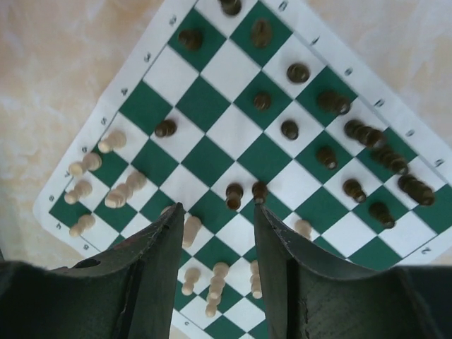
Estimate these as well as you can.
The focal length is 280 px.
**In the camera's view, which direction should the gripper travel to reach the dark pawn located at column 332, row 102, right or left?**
right

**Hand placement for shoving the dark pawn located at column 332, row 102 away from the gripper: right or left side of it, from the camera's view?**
left

